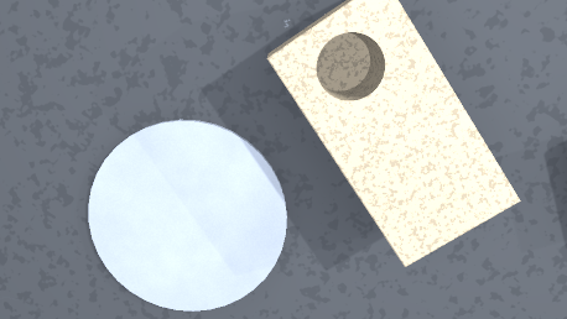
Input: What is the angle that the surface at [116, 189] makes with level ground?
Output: 0°
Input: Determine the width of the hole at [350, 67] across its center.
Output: 27 millimeters
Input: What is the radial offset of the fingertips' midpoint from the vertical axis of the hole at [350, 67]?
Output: 69 millimeters
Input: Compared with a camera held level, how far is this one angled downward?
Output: 77°
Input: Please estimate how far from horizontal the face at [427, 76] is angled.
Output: 0°
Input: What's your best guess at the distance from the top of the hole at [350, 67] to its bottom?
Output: 38 millimeters
